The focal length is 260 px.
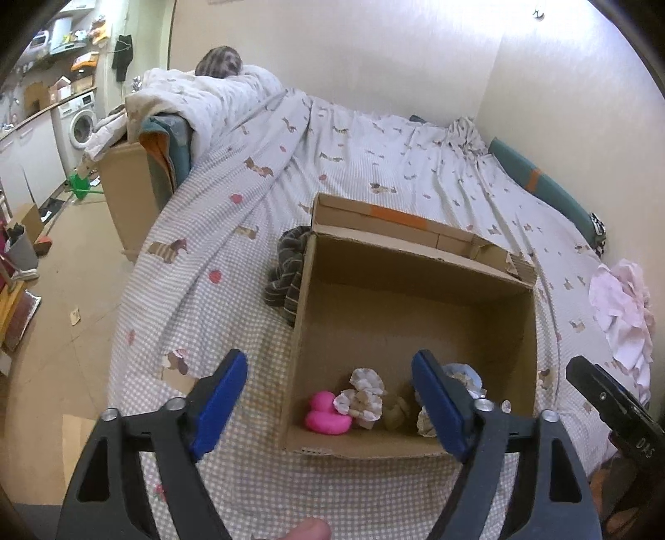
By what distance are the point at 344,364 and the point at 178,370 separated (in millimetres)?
196

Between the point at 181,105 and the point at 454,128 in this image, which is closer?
the point at 181,105

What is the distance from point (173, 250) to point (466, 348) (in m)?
0.469

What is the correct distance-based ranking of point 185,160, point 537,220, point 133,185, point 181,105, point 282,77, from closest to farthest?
1. point 181,105
2. point 185,160
3. point 133,185
4. point 537,220
5. point 282,77

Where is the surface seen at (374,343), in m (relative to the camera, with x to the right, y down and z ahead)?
(0.054, 0.073, 0.300)

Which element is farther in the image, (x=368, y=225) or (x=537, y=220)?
(x=537, y=220)

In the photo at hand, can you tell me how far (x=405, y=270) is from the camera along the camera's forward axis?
261 mm

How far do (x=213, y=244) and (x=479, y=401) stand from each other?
40.5cm

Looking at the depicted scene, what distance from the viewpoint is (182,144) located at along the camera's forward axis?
37.3cm

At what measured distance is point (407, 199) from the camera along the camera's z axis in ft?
2.013

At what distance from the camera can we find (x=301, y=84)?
120.2 cm

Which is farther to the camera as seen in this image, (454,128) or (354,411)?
(454,128)

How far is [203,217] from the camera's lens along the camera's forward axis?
1.295ft

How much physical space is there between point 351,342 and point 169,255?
30.6 cm

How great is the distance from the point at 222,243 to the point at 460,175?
953 mm

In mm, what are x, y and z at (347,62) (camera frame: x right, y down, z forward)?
(107, -1328, 1115)

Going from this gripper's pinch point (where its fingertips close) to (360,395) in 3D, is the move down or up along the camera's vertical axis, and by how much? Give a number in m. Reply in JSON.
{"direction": "down", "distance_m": 0.080}

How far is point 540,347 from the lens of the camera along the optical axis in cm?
35.1

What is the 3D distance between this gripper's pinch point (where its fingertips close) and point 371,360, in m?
0.179

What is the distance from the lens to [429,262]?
240 millimetres

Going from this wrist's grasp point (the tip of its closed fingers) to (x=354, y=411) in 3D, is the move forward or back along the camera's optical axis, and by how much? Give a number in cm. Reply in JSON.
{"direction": "forward", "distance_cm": 10.3}

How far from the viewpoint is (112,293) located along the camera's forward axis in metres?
0.786

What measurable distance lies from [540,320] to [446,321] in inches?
11.21

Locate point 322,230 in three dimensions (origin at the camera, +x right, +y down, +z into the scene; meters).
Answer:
(-0.007, -0.046, 0.224)

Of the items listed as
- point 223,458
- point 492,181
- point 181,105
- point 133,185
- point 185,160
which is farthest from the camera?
point 492,181

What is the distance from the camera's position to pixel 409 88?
1.237 m

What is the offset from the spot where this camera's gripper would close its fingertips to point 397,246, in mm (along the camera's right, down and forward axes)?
(64, -69, 103)
